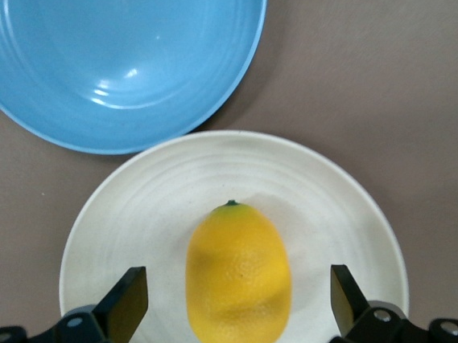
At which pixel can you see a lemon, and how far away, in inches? column 238, row 275, 6in
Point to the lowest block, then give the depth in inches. I don't see any lowest block in this image.
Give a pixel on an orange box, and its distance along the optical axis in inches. I can't spot any orange box.
